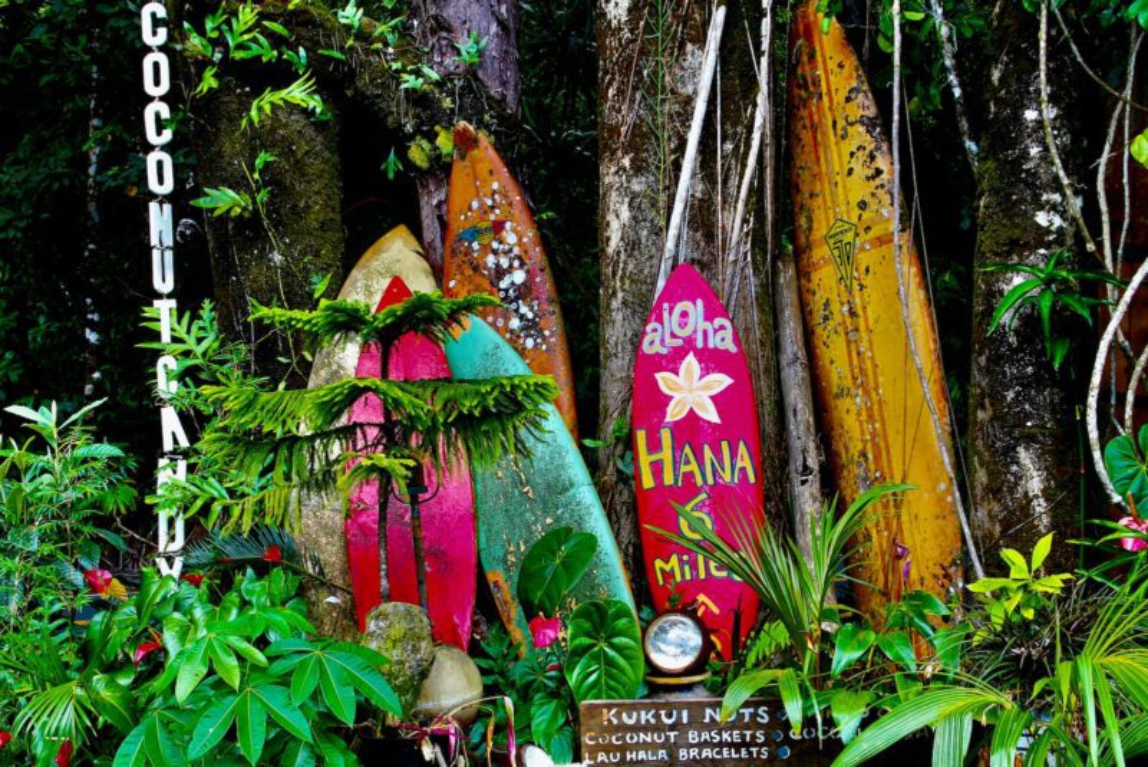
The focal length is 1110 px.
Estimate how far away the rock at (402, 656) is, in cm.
260.0
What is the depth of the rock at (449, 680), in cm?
270.3
